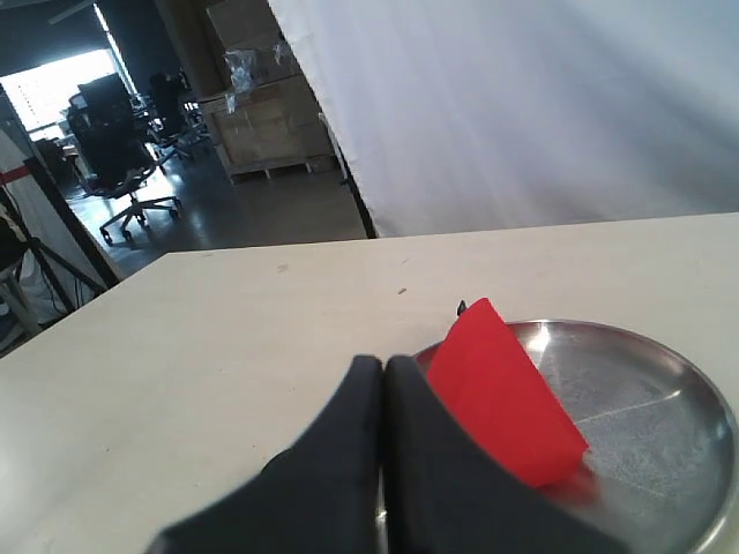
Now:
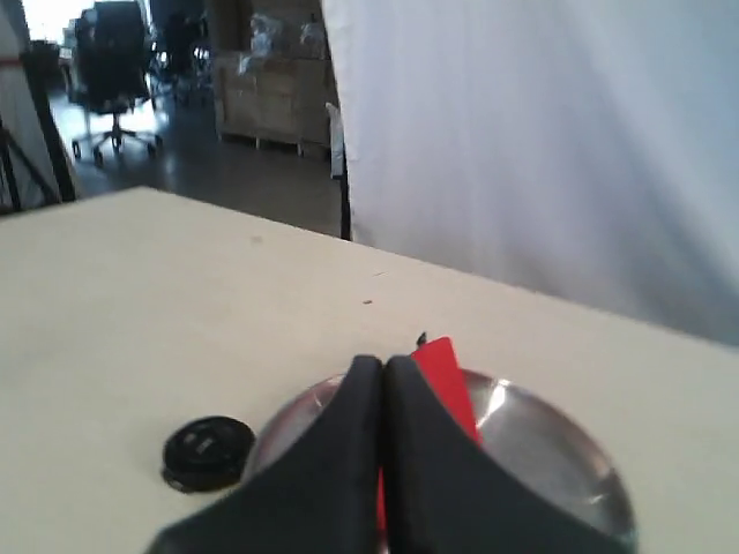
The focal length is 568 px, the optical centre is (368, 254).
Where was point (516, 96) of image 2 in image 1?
[488, 43]
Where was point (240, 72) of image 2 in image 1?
[230, 111]
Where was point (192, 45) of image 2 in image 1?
[179, 101]
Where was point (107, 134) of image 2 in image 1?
[129, 211]
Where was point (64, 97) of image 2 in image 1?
[80, 189]
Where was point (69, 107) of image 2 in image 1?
[88, 197]
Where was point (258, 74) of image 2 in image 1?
[247, 108]
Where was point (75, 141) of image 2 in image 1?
[103, 227]
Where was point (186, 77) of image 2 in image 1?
[184, 134]
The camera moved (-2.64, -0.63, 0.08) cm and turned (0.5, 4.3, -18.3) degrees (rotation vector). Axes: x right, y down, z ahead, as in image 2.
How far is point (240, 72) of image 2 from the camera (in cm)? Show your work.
Match in image 1: (230, 111)
Lens distortion: small
With the camera's turn undone = (230, 111) rotated by (-0.5, -4.3, 18.3) degrees = (238, 70)
Disparity in x = 238 - 240 = -2 px, too small to triangulate
Depth ≈ 407.9 cm
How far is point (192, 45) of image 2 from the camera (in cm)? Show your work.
Match in image 1: (179, 101)
Lens distortion: small
With the camera's turn undone = (179, 101) rotated by (-0.5, -4.3, 18.3) degrees = (191, 43)
Disparity in y = 43 - 45 = -2 px, too small to triangulate
Depth ≈ 486.0 cm
